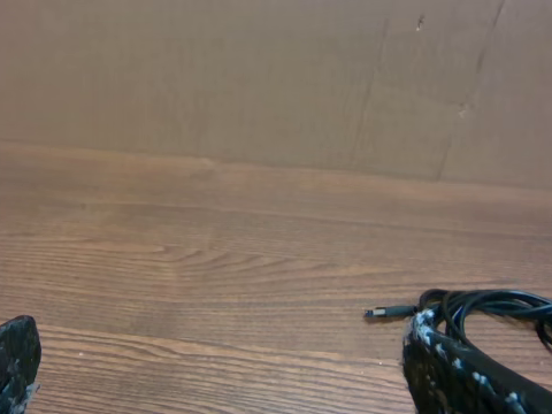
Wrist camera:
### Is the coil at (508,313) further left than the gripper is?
no

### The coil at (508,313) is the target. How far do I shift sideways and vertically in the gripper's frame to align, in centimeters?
right 25.9 centimeters, down 16.6 centimeters

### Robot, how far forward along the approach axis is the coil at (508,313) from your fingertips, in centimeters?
19.3 centimeters

